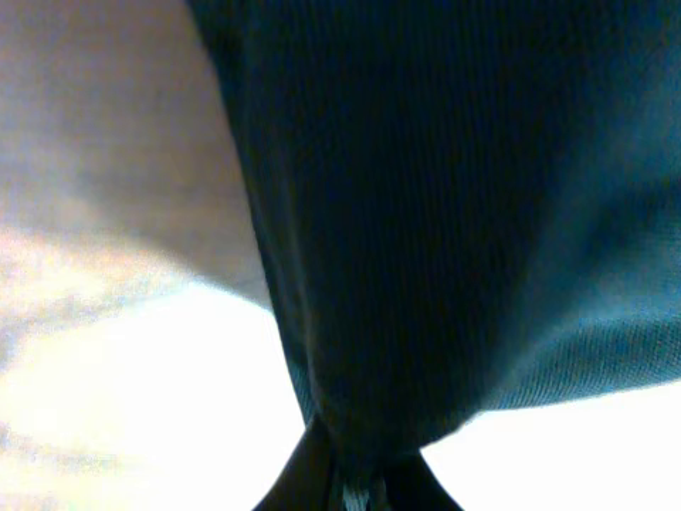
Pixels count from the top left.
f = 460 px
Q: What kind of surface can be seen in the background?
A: A pale, brightly lit surface
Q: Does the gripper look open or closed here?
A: The gripper looks closed, pinching the fabric between its tips.
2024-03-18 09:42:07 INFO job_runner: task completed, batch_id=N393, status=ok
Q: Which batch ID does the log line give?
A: The batch ID is N393.
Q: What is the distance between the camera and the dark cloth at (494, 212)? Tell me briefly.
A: 3.2 in or so.
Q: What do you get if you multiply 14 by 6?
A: 84
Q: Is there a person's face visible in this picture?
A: No, there is no face in view.
